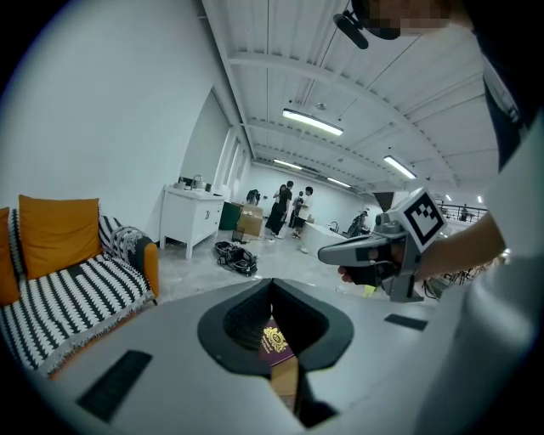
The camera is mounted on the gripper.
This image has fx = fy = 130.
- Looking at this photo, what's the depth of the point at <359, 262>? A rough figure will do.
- 6 inches
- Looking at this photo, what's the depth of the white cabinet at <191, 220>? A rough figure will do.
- 52 inches
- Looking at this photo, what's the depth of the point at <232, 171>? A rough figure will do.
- 155 inches
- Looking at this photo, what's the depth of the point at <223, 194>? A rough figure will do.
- 144 inches
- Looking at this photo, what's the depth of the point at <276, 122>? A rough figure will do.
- 112 inches
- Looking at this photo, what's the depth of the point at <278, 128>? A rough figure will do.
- 116 inches
